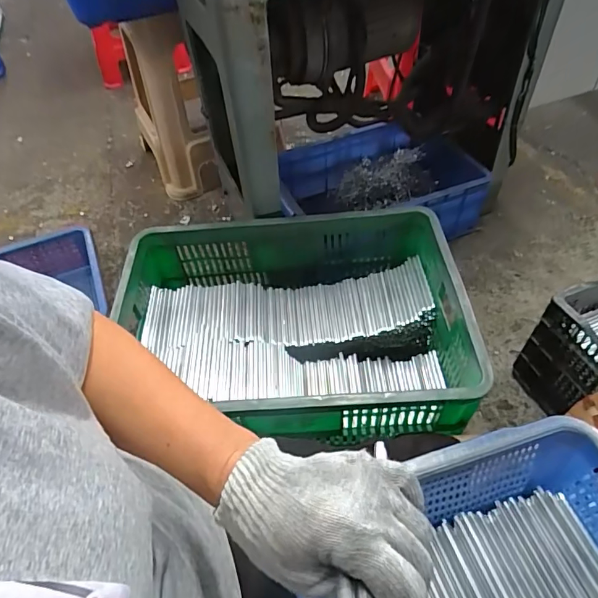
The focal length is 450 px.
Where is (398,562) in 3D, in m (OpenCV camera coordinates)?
(0.050, 0.133, 0.228)

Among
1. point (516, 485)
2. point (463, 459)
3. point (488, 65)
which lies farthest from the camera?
point (488, 65)

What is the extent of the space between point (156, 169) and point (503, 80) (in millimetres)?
1079

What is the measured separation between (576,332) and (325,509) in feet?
2.276

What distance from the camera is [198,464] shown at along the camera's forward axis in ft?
0.929

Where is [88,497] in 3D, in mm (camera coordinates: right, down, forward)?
(-98, 93, 211)

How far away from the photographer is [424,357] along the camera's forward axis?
91.8 cm

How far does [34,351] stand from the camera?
0.744 feet

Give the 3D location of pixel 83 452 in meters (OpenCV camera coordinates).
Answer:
(-0.108, 0.077, 0.226)

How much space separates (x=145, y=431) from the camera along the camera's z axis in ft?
0.971

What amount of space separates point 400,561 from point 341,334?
0.684 m

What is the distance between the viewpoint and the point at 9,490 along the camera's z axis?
0.606 ft

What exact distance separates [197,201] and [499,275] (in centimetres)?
92.3

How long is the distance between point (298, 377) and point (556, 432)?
507 millimetres

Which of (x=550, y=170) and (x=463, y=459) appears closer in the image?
(x=463, y=459)

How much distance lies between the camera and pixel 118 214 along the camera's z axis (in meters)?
1.435

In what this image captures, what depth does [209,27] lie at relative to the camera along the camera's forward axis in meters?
0.789

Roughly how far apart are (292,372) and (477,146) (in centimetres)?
84.1

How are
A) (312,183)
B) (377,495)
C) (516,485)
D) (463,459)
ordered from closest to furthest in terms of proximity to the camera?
(377,495) < (463,459) < (516,485) < (312,183)

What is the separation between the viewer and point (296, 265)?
1.030 meters

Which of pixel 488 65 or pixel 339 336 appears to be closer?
pixel 339 336

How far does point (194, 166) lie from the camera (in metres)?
1.424

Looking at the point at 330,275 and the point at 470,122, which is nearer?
the point at 330,275
